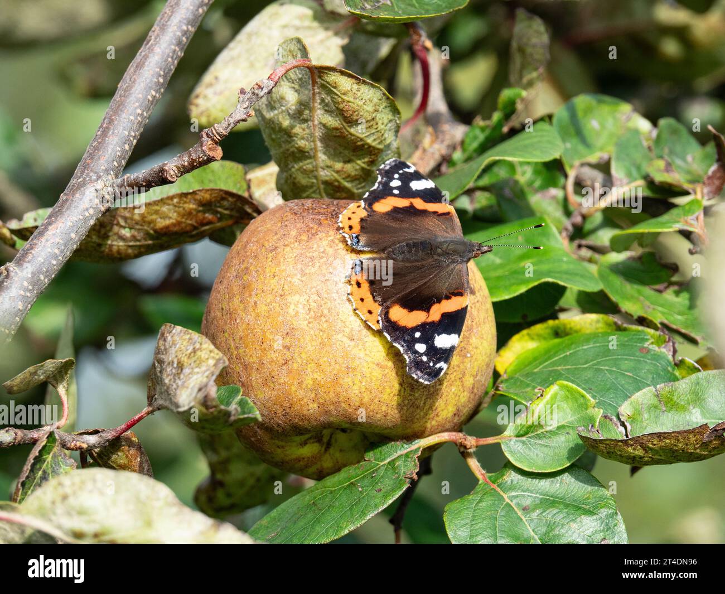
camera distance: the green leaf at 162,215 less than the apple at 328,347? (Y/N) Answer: N
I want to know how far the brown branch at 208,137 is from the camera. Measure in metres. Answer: 0.262 m, roughly.
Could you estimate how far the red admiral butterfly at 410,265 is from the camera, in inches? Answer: 11.6 in.
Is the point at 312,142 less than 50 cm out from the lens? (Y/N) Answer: Y
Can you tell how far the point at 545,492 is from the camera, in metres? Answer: About 0.283 m.
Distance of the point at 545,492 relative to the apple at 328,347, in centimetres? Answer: Looks like 7.0 cm.
